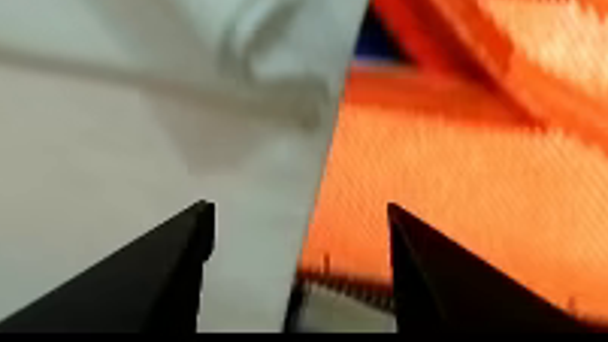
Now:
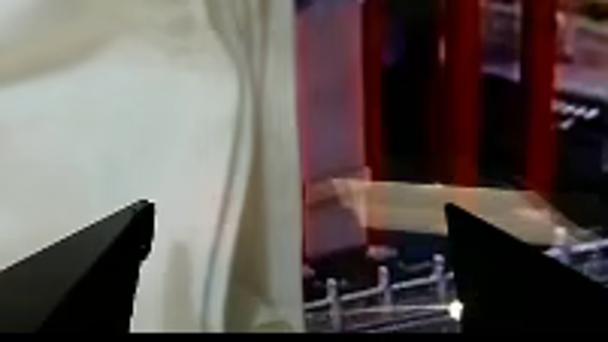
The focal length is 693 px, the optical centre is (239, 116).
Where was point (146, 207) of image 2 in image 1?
on the gripper
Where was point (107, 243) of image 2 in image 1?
on the gripper
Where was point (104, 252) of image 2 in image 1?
on the gripper
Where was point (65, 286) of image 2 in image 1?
on the gripper
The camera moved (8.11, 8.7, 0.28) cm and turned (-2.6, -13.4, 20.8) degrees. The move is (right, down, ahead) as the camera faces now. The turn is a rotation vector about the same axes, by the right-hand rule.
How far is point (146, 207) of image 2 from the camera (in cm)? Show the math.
Match in image 1: it moves with the camera, so can't triangulate
Depth by eye ≈ 16.4 cm
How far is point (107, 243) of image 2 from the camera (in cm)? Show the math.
Match in image 1: it moves with the camera, so can't triangulate
Depth by eye ≈ 13.9 cm
